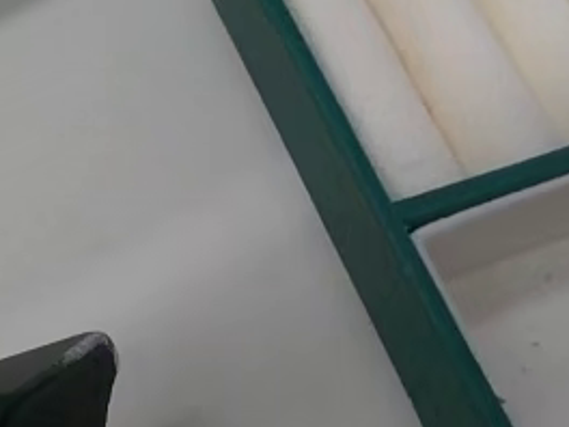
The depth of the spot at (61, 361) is 0.089 metres.
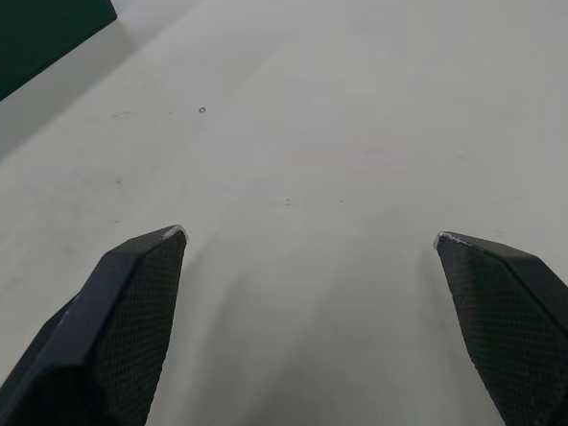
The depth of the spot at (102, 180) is 0.147 metres.
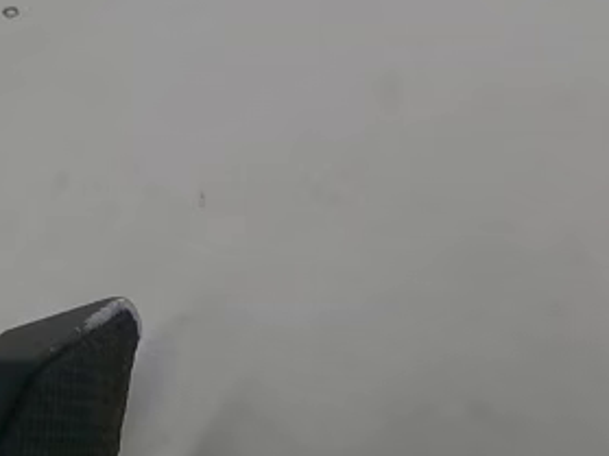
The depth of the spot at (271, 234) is 0.133 metres.
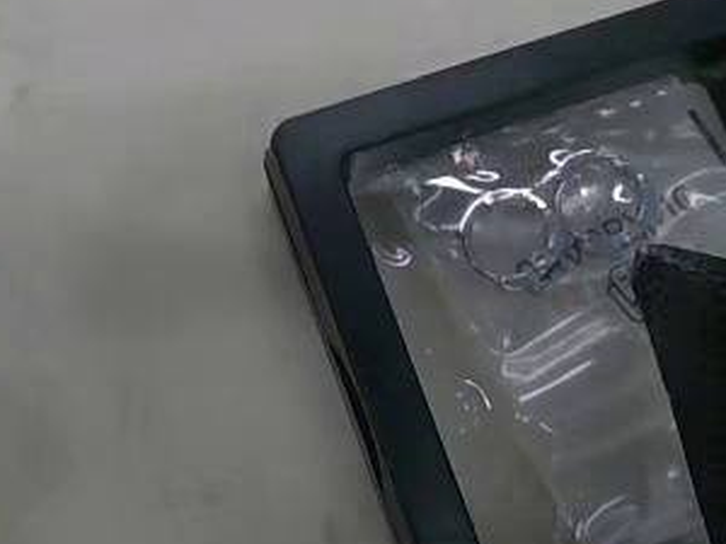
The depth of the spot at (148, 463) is 0.116 metres.
